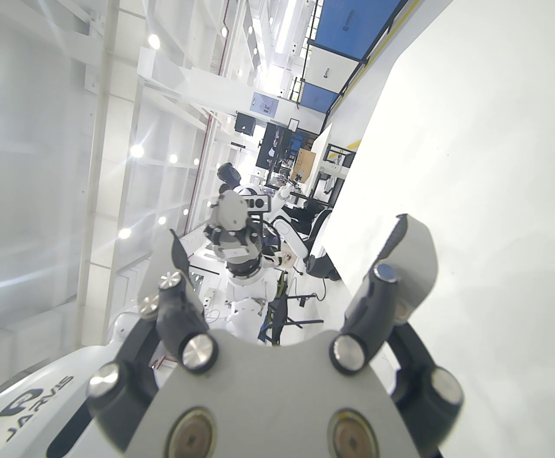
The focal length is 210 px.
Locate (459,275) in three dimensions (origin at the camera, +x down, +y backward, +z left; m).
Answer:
(0.059, -0.202, -0.184)

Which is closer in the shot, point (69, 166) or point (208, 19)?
point (69, 166)

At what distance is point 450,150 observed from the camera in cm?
26.6

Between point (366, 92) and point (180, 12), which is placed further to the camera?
point (180, 12)

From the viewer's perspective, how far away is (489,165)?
208 millimetres

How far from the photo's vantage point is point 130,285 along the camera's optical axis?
4048 mm

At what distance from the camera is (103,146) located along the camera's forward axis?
3.046 meters

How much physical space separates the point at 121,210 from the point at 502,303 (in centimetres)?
431.9

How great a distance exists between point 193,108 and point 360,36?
3.913 metres

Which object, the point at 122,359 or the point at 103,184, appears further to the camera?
the point at 103,184

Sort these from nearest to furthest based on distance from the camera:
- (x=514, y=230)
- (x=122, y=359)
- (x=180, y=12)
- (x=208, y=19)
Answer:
(x=122, y=359)
(x=514, y=230)
(x=180, y=12)
(x=208, y=19)

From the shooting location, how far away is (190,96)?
12.483 feet

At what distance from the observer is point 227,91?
3.829 metres

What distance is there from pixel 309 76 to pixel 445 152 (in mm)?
4100

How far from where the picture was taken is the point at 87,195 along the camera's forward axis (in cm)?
306.9

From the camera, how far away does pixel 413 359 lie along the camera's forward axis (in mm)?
71

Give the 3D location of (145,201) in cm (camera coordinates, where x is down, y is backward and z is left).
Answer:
(-37.5, -414.0, 289.5)

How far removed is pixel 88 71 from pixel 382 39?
13.560 feet

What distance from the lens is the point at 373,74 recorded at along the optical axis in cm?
251.6

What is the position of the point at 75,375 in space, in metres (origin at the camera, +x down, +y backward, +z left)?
(0.236, -0.286, 0.310)

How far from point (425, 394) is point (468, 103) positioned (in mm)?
348

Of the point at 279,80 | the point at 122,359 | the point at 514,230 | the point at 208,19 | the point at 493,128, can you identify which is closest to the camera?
the point at 122,359

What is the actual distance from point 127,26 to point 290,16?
372.4cm
